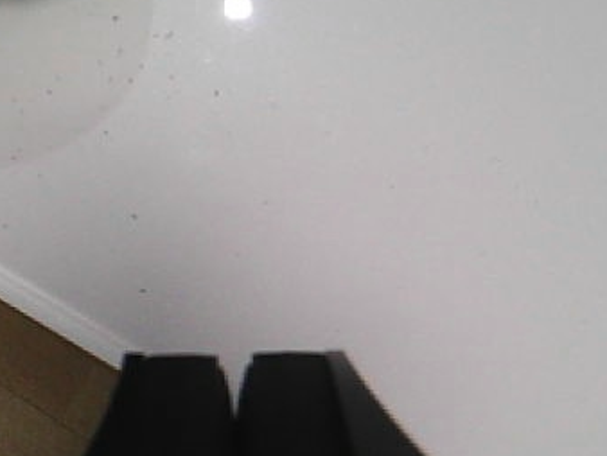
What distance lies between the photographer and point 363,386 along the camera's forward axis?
0.355 feet

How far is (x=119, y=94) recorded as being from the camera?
34.1cm

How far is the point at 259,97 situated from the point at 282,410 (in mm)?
257

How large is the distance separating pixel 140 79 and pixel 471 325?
0.513ft

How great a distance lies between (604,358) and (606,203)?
6.1cm

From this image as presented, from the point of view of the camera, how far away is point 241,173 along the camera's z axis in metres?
0.337

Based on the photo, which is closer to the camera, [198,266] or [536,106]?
[198,266]

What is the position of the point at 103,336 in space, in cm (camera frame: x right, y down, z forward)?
(-7.0, 3.8, 30.8)

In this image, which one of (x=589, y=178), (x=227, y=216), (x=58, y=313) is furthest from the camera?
(x=589, y=178)

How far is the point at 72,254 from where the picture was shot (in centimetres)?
31.6

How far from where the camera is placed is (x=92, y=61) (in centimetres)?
34.4

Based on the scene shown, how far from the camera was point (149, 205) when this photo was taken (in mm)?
327

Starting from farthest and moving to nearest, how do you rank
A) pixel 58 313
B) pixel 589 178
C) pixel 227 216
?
pixel 589 178, pixel 227 216, pixel 58 313

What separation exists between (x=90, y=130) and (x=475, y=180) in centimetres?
15.0

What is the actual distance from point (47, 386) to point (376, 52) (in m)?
0.748

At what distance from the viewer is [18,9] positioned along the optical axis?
34.7 centimetres

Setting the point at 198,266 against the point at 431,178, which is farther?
the point at 431,178

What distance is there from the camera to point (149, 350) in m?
0.308

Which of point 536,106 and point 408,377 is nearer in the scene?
point 408,377

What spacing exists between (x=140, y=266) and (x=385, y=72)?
12.8 cm

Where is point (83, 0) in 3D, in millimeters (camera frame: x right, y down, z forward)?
(-90, -93, 353)

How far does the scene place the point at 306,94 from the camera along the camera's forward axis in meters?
0.353

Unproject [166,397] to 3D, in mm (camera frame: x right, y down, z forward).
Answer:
(-16, 19, 100)
